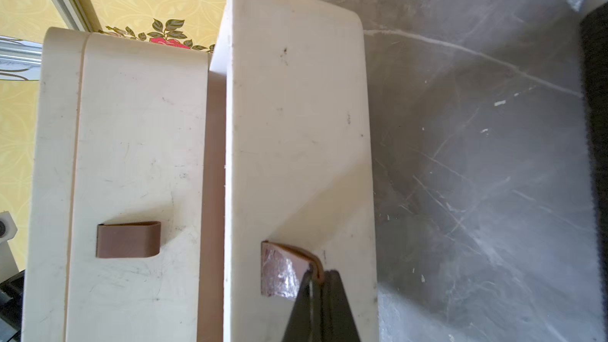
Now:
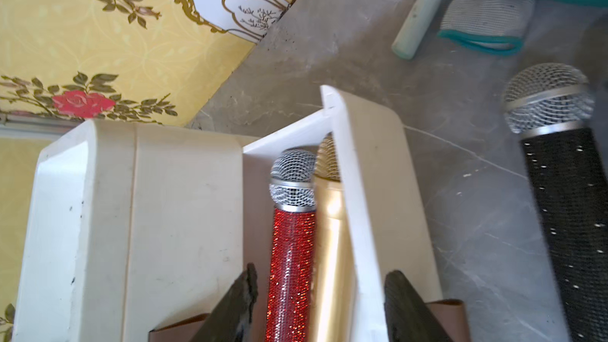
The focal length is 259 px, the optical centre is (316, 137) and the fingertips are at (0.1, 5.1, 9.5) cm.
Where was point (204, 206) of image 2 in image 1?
[158, 120]
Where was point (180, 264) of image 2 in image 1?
[131, 171]
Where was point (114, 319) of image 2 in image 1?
[63, 206]
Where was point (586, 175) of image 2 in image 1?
out of view
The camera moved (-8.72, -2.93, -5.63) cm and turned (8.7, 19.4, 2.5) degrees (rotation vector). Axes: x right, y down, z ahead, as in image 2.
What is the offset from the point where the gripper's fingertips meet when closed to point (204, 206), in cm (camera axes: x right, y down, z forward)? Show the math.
Same point in image 1: (158, 120)
Lens distortion: small
Without the rotation = (158, 120) rotated by (-8.7, -19.4, -2.5) degrees = (-3, 173)
Disparity in x = -3 - 204 = -207 px
Pixels from centre = -3 - 316 = -319 px
Depth = (focal length · move right - pixels from centre · move ahead) / disparity = (259 · (-8.72) - (-319) · (-5.63)) / (-207) = (-2258.48 - 1795.97) / (-207) = -4054.45 / (-207) = 19.6 cm
Right of the camera ≈ -8.5 cm
Down from the camera ≈ 4.9 cm
Offset = (right, down, depth) - fingertips = (-8.5, 4.9, 19.6) - (0.1, 5.1, 9.5) = (-8.6, -0.2, 10.1) cm
If I closed now, would that point be between the fingertips? no
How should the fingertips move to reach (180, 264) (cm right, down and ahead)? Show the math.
Same point in image 1: (131, 171)
Lens distortion: small
Without the rotation = (131, 171) rotated by (-8.7, -19.4, -2.5) degrees = (-65, 251)
Disparity in x = -65 - 180 = -245 px
Pixels from centre = -65 - 316 = -381 px
Depth = (focal length · move right - pixels from centre · move ahead) / disparity = (259 · (-8.72) - (-381) · (-5.63)) / (-245) = (-2258.48 - 2145.03) / (-245) = -4403.51 / (-245) = 18.0 cm
Right of the camera ≈ -9.5 cm
Down from the camera ≈ 8.2 cm
Offset = (right, down, depth) - fingertips = (-9.5, 8.2, 18.0) - (0.1, 5.1, 9.5) = (-9.6, 3.1, 8.5) cm
If I closed now, would that point be between the fingertips? no
